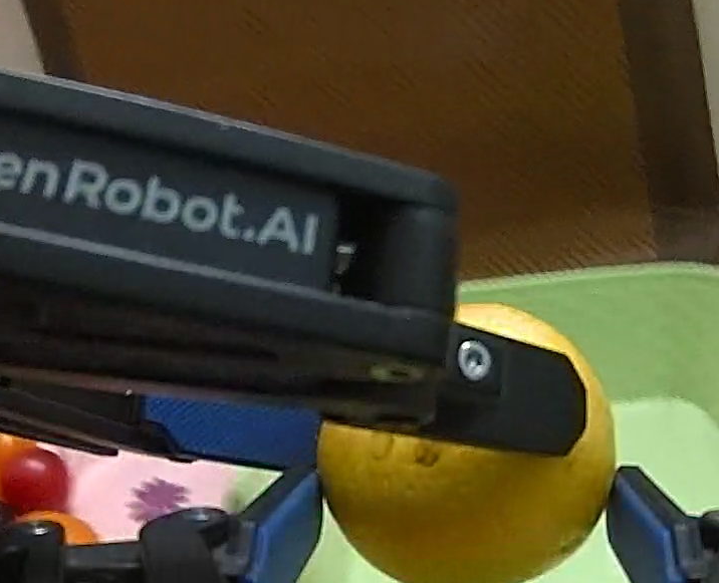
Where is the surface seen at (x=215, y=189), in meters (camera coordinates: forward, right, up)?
(0.058, -0.011, 0.008)

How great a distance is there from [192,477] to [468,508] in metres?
0.21

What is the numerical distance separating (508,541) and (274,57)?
305 mm

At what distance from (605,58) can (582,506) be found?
0.26m

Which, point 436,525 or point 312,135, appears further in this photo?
point 312,135

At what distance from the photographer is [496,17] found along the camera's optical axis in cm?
32.3

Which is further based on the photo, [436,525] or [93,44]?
[93,44]

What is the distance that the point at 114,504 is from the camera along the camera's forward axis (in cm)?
29.2

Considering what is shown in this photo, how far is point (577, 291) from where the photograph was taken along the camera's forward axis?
263 millimetres

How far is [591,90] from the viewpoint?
1.060ft

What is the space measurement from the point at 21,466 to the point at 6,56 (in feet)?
0.94

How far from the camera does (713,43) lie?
31.1cm

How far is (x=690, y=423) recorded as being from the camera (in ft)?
0.83

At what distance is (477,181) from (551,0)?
0.311 ft

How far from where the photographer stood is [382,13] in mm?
339

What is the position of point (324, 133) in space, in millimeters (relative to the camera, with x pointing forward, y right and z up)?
(375, -18, 80)

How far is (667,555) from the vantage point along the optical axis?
0.297 ft

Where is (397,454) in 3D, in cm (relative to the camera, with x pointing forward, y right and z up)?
(11.8, 0.6, -2.6)

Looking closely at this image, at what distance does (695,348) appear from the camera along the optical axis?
0.26m
